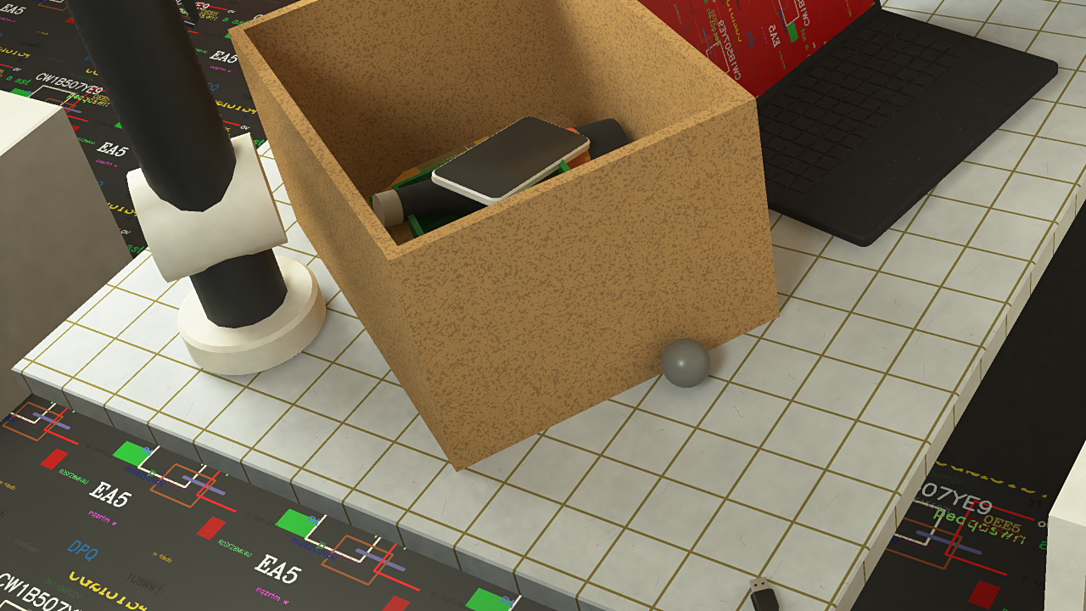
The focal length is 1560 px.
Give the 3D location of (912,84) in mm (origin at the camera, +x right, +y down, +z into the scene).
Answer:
(352, -211, 1487)

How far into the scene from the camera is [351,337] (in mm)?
1379

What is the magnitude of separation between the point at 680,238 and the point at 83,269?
5.609 feet

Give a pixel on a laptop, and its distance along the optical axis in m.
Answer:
[857, 100], 1.484 m

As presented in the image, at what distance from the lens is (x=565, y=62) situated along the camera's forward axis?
150.0 cm

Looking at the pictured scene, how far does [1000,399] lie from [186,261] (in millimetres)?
1161

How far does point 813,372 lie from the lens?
4.077 ft

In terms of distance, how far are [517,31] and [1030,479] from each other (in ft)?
3.36

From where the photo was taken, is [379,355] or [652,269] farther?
[379,355]

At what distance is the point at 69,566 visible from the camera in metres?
2.32

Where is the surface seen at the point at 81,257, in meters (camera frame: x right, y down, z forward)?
(-0.785, -0.081, 2.649)

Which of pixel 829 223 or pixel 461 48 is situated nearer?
pixel 829 223

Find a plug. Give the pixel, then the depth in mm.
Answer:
(763, 596), 1079 mm

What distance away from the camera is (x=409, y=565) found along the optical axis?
7.220ft

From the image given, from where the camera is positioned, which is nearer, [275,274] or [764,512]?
[764,512]

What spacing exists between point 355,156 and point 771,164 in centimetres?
39.6

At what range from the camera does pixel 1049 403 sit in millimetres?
1978

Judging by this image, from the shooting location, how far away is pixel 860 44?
1553 mm

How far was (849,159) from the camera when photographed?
4.660 feet
